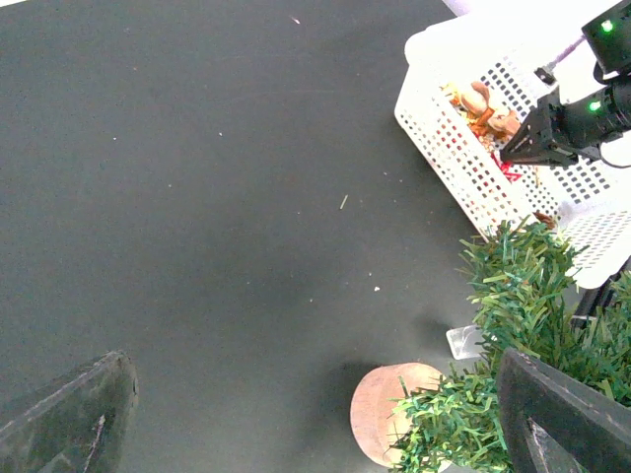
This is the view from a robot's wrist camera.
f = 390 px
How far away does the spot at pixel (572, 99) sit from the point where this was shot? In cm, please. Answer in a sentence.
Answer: The distance between the lens and the spot at pixel (572, 99) is 56.0 cm.
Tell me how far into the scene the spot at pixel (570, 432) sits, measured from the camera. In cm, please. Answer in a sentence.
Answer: The spot at pixel (570, 432) lies at roughly 6.8 cm from the camera.
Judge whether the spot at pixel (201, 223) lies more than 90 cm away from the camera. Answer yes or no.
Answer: no
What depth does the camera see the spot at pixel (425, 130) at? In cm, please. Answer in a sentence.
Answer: The picture puts the spot at pixel (425, 130) at a depth of 50.4 cm.
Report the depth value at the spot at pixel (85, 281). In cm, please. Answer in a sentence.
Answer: Looking through the camera, the spot at pixel (85, 281) is about 33.0 cm away.
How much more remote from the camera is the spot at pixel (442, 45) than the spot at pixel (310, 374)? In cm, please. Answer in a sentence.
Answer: Seen from the camera, the spot at pixel (442, 45) lies further off than the spot at pixel (310, 374) by about 13.2 cm.
